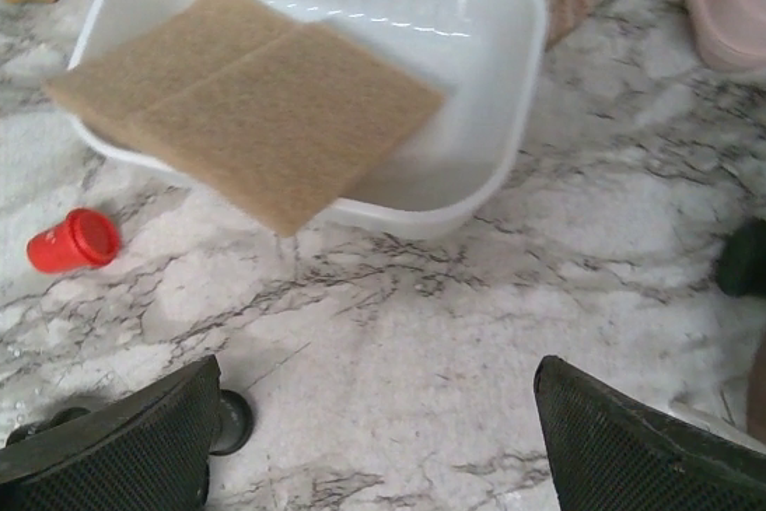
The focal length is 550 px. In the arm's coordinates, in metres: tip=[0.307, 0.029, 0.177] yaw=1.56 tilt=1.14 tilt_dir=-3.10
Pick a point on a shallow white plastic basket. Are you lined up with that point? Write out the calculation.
Shallow white plastic basket: at (468, 28)
Where the gripper would land if lowered straight down: (406, 416)
Offset right in the picture ≈ 0.042 m
Offset up in the picture ≈ 0.216 m
Picture right, in the arm's axes = (cos(yaw), sin(yaw)) = (cos(1.56), sin(1.56)) = (0.011, 1.000)
Picture up, in the arm's axes = (-sin(yaw), cos(yaw)) = (-1.000, 0.011)
Move = offset right × picture right + offset up × picture up = 0.042 × (0.011, 1.000) + 0.216 × (-1.000, 0.011) = (-0.216, 0.044) m
Goal = tip + move = (0.307, 0.029) + (-0.216, 0.044) = (0.091, 0.073) m
Distance to move = √((-0.216)² + 0.044²) = 0.220 m
Lined up (within 0.02 m)? 0.220 ≥ 0.02, so no
